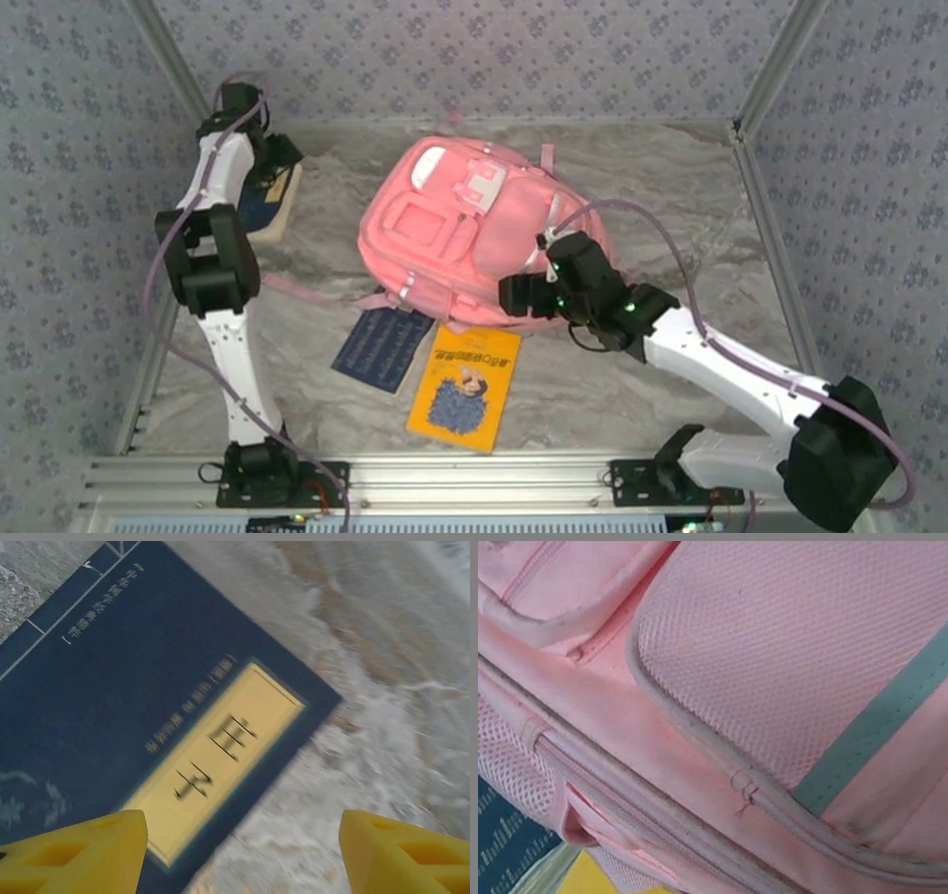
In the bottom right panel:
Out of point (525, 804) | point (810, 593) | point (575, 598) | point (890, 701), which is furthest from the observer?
point (525, 804)

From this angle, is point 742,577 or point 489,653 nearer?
point 742,577

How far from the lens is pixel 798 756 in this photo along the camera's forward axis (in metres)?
0.143

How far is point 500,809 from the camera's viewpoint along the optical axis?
0.307m

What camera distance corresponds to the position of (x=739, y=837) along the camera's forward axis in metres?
0.150

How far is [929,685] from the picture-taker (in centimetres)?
13.3

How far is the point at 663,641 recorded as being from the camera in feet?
0.547

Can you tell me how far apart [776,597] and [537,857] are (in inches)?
7.88

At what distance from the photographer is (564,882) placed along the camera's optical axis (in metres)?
0.264

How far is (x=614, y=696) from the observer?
0.596 feet

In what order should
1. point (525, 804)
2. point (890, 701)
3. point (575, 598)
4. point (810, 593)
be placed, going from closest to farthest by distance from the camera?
point (890, 701)
point (810, 593)
point (575, 598)
point (525, 804)

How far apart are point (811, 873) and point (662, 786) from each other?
0.054 metres

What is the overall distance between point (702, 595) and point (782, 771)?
6.4 centimetres

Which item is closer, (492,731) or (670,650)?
(670,650)

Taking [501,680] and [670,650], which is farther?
[501,680]

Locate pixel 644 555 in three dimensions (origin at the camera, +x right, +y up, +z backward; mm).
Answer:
(-24, 58, -186)

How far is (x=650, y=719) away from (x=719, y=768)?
3.3cm

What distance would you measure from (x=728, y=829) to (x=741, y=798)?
0.010 metres

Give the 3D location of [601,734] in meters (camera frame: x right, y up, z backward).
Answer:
(-0.037, -0.006, -0.176)

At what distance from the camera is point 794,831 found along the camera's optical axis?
140 millimetres

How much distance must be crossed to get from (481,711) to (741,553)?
15.0 centimetres

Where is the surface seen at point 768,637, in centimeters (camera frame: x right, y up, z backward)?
(1.7, 2.4, -15.6)

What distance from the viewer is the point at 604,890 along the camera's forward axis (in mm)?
254
